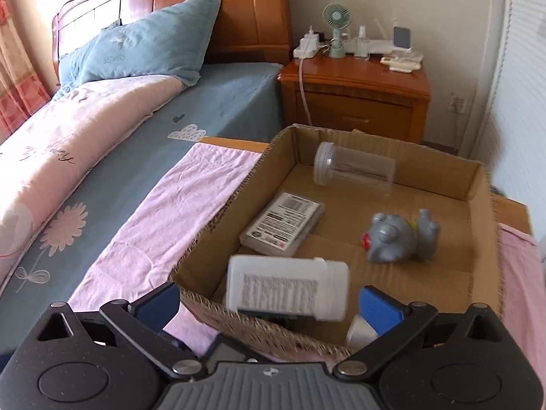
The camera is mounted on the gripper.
How far does the card pack at (284, 223) lie from the point of view of this shot?
A. 28.5 cm
B. 96.1 cm
C. 52.4 cm
Answer:
A
Check the length of the white bottle at (288, 289).
A. 8.4 cm
B. 1.8 cm
C. 5.0 cm
D. 3.0 cm
Answer:
A
What distance separates the blue pillow at (145, 50) from the camera?
A. 161.5 cm
B. 40.2 cm
C. 20.0 cm
D. 80.6 cm
Answer:
D
What's the length of the vector from the wooden nightstand at (355, 95) to the cardboard box at (487, 234)?
A. 67.5 cm
B. 177.1 cm
C. 109.4 cm
Answer:
A
The white bottle at (288, 289): how wide?
A. 4.1 cm
B. 7.0 cm
Answer:
A
